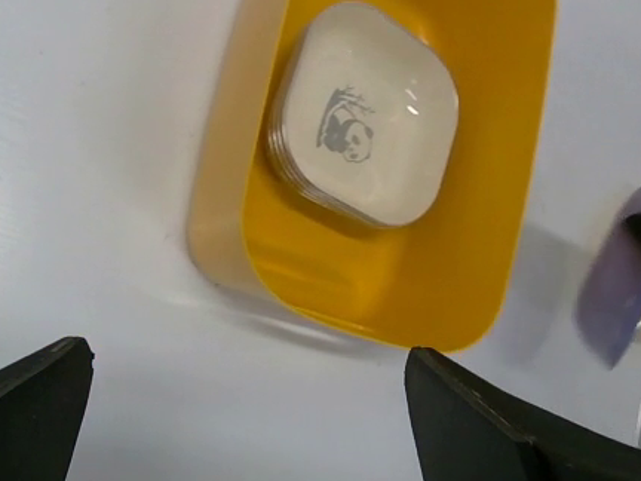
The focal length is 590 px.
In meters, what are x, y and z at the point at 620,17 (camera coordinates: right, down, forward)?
(0.339, -0.251, 0.712)

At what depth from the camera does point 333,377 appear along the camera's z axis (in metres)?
0.463

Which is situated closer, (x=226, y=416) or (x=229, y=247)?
(x=229, y=247)

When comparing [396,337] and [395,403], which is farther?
[395,403]

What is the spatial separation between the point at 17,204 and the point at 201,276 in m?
0.128

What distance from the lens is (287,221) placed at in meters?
0.446

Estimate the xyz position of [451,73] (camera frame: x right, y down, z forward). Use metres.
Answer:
(0.109, -0.139, 0.514)

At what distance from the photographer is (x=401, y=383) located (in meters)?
0.502

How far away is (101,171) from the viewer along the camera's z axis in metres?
0.373

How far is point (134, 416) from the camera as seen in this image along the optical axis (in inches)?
14.66

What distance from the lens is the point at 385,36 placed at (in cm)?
45.1

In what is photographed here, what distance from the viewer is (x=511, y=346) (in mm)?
582

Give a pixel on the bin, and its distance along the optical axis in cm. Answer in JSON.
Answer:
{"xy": [491, 226], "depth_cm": 43.2}

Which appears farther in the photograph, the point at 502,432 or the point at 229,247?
the point at 229,247

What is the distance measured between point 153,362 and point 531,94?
0.330 meters

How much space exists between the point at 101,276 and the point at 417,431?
285 millimetres

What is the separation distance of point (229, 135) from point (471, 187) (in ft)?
0.667

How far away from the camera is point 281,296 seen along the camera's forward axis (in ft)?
1.429
